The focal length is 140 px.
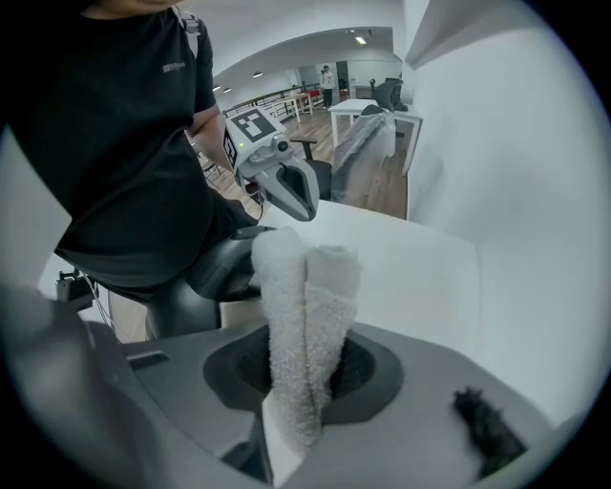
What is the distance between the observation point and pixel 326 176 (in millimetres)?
1003

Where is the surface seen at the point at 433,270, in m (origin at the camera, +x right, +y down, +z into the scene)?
(0.292, 0.064, 0.263)

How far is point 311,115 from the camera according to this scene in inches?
135.32

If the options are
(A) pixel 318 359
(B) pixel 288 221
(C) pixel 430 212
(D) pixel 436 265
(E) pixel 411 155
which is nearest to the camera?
(A) pixel 318 359

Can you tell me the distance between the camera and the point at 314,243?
0.364m

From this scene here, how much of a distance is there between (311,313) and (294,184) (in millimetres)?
196

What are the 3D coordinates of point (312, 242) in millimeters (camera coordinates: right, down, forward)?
(17, -1, 366)

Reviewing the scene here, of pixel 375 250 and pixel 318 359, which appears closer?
pixel 318 359

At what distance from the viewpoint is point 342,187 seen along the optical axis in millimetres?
937

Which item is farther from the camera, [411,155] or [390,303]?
[411,155]

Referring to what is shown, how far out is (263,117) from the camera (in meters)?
0.169

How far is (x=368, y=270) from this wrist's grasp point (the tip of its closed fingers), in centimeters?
24.2

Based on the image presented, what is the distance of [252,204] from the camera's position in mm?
1727

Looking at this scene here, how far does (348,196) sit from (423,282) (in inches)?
33.95

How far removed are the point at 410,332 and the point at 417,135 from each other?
191.1 cm

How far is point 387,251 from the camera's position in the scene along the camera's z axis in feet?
1.028

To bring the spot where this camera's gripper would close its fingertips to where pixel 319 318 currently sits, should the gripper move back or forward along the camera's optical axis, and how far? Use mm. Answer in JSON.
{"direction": "back", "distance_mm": 39}

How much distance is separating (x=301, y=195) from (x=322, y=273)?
15.9 centimetres

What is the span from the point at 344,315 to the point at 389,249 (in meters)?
0.306

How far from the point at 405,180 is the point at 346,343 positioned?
2.061 metres

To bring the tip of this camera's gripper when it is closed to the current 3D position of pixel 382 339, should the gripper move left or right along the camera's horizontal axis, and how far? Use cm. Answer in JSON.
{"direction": "right", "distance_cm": 4.8}

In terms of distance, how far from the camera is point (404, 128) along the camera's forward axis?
1922 millimetres

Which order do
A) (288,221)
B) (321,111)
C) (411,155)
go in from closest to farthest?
(288,221), (411,155), (321,111)

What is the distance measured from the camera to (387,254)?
0.310 metres

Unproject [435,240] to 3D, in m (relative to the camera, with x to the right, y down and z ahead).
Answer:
(0.335, -0.006, 0.299)

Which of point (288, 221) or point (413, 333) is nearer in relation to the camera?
point (413, 333)

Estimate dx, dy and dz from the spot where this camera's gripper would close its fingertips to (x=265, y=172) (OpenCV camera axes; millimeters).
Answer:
(-51, -154, 85)
